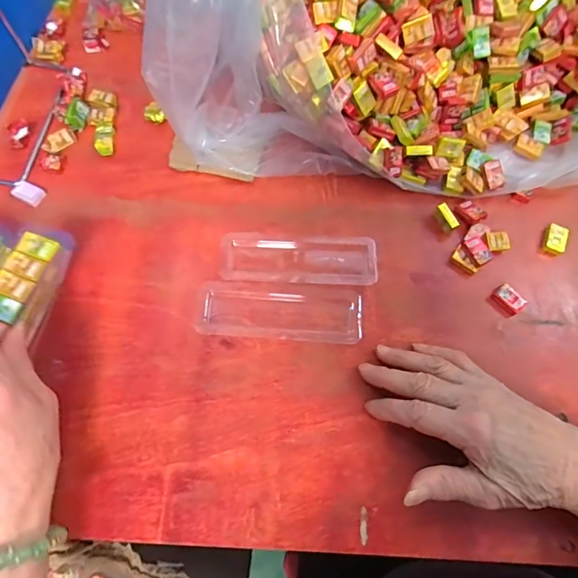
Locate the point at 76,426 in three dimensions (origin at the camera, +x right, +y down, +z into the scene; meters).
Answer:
(-0.164, 0.106, 0.315)

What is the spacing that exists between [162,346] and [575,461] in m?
0.311

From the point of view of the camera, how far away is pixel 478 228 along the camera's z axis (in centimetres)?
37.7

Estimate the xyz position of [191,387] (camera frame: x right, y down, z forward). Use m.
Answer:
(-0.078, 0.080, 0.330)

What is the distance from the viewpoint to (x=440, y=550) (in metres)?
0.296

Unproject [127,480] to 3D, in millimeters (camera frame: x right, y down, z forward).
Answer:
(-120, 142, 304)

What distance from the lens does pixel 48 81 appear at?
0.444 metres

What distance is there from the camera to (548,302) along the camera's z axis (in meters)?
0.363

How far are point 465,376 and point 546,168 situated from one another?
225 mm

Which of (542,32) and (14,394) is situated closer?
(14,394)

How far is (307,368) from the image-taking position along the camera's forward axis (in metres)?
0.338

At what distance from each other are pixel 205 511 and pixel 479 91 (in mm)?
437

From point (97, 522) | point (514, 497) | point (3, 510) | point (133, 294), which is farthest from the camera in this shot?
point (133, 294)

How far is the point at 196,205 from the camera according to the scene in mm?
385

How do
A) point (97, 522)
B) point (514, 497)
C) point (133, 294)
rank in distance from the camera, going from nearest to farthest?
point (514, 497) → point (97, 522) → point (133, 294)

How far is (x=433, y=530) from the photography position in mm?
302

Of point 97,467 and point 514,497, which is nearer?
point 514,497

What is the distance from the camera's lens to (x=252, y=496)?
11.99 inches

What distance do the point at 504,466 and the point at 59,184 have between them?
433mm

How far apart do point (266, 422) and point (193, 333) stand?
95mm

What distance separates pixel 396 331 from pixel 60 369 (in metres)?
0.278

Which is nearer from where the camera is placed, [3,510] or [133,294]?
[3,510]

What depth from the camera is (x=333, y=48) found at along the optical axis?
0.341 metres
